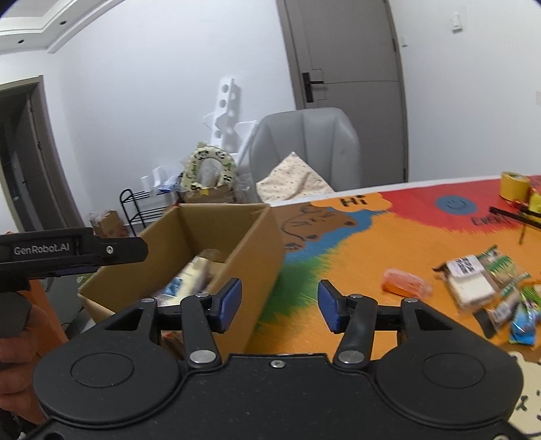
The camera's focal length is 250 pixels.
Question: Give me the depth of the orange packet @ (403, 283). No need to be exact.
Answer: Estimated at 0.3 meters.

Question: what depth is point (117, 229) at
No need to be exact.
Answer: 2.2 meters.

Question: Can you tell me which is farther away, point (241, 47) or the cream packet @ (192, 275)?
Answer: Point (241, 47).

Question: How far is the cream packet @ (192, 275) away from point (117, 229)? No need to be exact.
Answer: Approximately 2.4 meters.

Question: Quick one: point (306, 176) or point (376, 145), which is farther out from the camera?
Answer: Point (376, 145) is farther.

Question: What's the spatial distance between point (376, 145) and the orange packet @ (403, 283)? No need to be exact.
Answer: Straight line: 1.9 meters.

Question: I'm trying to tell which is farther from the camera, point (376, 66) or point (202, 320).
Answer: Point (376, 66), it's more distant.

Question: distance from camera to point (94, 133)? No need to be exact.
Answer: Maybe 1.8 meters.

